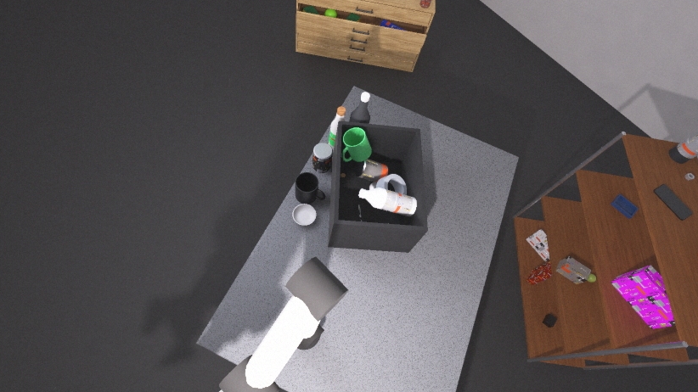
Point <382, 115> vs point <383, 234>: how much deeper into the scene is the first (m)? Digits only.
0.44
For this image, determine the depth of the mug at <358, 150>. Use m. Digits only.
1.29
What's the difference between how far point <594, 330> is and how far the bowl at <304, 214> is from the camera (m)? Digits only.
0.44
